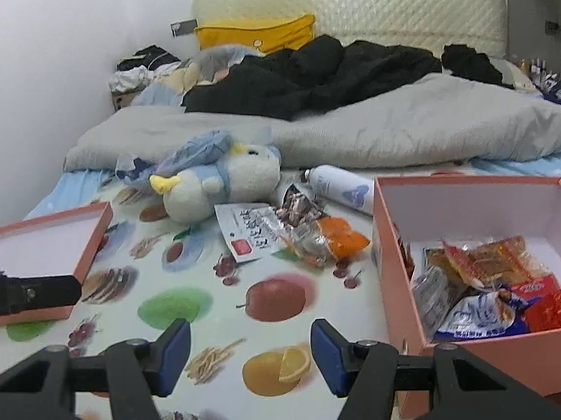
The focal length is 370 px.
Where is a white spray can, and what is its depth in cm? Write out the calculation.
Location: (343, 188)
Endpoints: (336, 202), (346, 170)
Span in the image = sqrt((346 - 336)^2 + (202 - 170)^2) = 34 px
Physical span: about 6.0 cm
Distance from the camera = focal length * physical span / span in the image = 370 * 6.0 / 34 = 65.3 cm
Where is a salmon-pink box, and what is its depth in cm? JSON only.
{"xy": [506, 359], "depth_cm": 24.3}
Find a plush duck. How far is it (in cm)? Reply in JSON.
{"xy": [215, 180], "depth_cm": 62.2}
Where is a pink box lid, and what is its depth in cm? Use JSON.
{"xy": [42, 249], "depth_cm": 66.4}
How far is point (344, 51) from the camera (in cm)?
100.8
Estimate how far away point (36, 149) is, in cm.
135.7
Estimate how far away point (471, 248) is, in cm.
49.0
